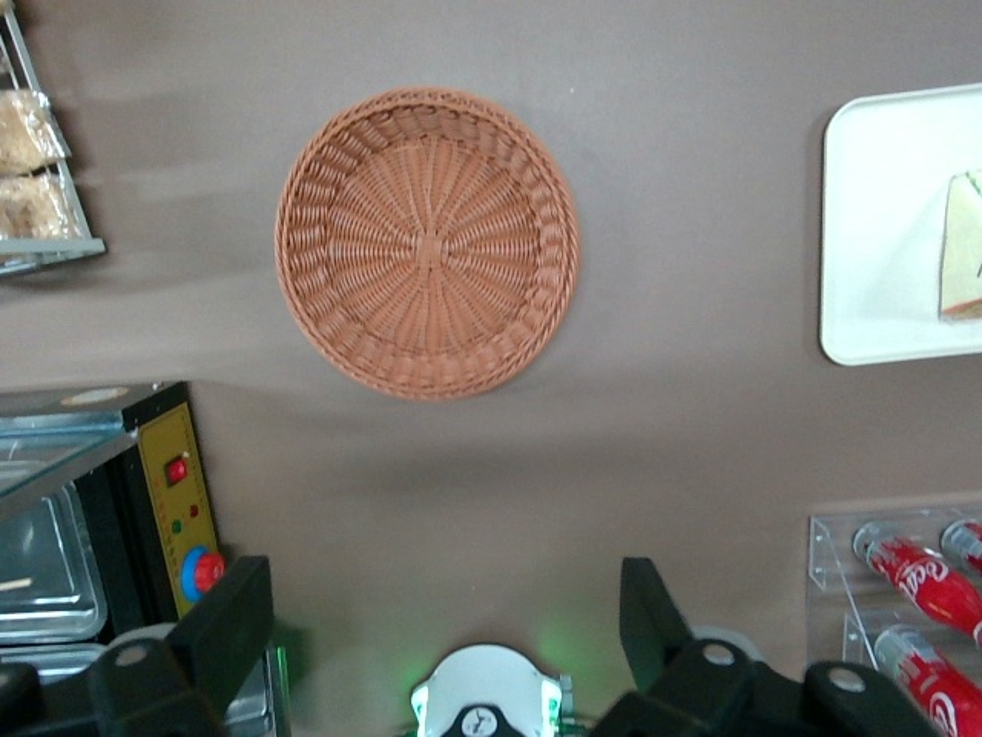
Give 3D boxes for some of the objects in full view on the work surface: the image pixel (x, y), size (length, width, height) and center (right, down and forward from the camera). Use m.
1. round wicker basket: [427, 240], [0.287, 0.285, 0.051], [-0.063, -0.117, 0.599] m

